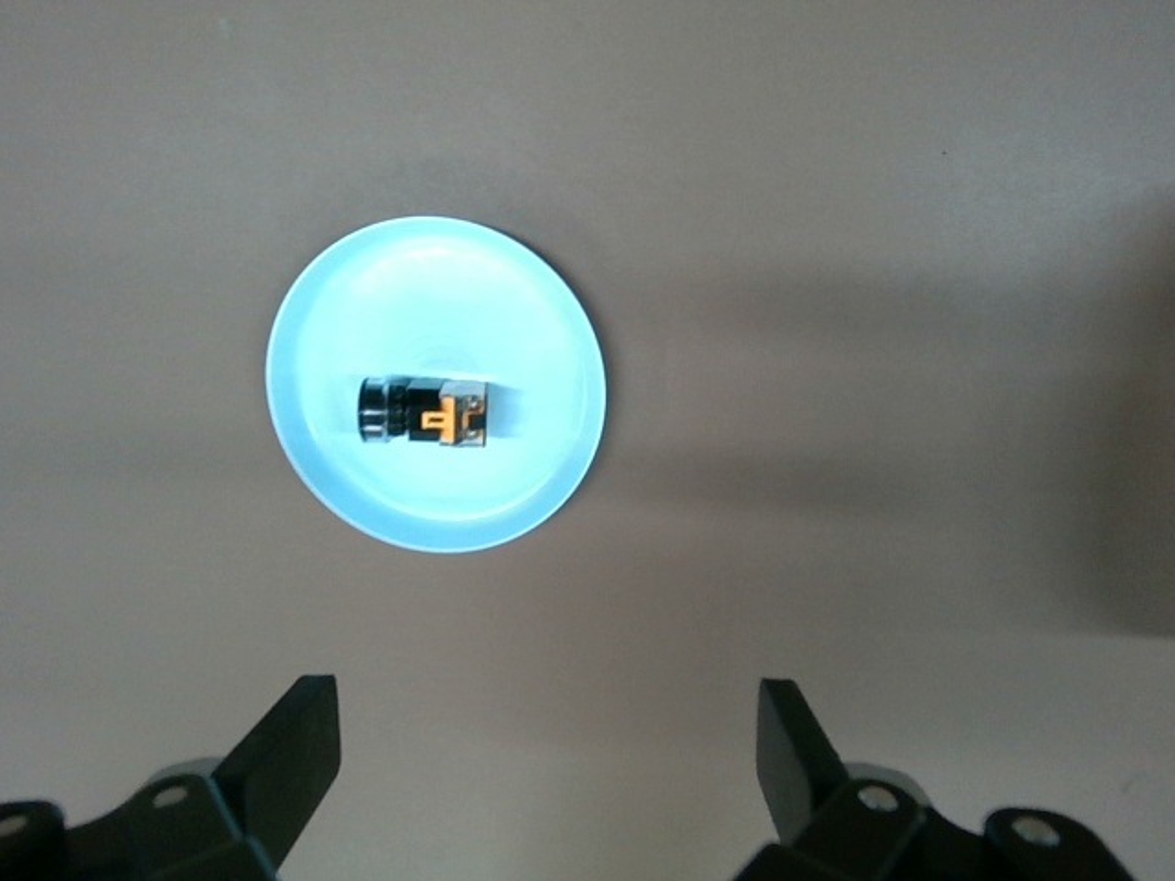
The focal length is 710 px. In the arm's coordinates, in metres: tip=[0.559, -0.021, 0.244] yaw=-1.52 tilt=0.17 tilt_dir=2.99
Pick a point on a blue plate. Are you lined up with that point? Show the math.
Blue plate: at (443, 298)
Where the gripper would land: (588, 455)
Gap right in the picture ≈ -0.077 m
Gap up in the picture ≈ 0.086 m
Picture right, in the arm's axes = (cos(yaw), sin(yaw)) = (cos(-1.52), sin(-1.52)) = (0.051, -0.999)
Picture up, in the arm's axes = (-sin(yaw), cos(yaw)) = (0.999, 0.051)
Move = gap right × picture right + gap up × picture up = -0.077 × (0.051, -0.999) + 0.086 × (0.999, 0.051) = (0.082, 0.081) m
Goal = tip + move = (0.559, -0.021) + (0.082, 0.081) = (0.641, 0.060) m
Length of the move = √(0.082² + 0.081²) = 0.115 m
Lined up (within 0.02 m)? 0.115 ≥ 0.02, so no
